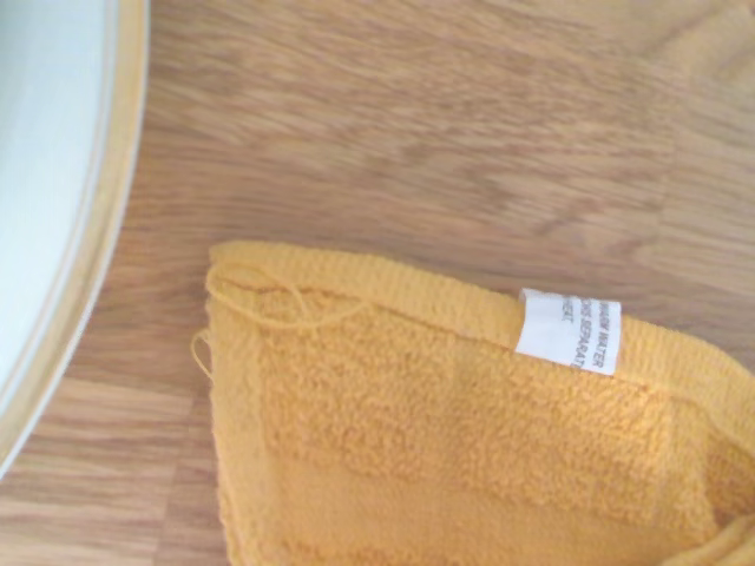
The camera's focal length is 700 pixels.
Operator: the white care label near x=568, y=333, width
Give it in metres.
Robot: ~0.015 metres.
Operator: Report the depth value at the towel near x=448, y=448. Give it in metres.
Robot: ~0.150 metres.
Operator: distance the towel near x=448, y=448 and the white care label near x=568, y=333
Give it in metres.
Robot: ~0.036 metres.
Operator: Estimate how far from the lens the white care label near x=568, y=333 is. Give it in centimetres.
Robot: ~15.3 centimetres.
